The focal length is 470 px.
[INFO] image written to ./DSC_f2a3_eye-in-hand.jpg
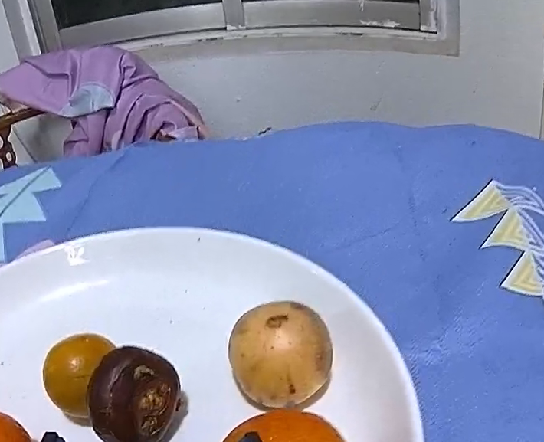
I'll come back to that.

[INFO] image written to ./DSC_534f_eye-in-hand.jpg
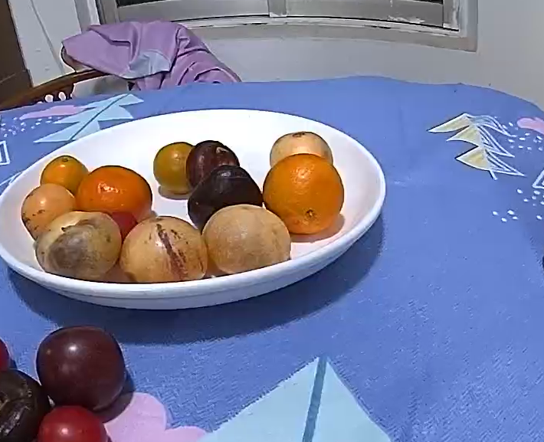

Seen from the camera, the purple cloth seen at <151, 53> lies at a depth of 106.3 cm.
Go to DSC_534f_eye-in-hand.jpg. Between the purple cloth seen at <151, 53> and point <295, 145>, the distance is 87.0 cm.
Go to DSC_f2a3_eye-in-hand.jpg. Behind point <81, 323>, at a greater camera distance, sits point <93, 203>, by 11.7 cm.
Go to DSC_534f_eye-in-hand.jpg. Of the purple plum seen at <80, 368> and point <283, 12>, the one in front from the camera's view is the purple plum seen at <80, 368>.
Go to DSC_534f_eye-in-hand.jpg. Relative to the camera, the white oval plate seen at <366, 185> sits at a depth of 30.2 cm.
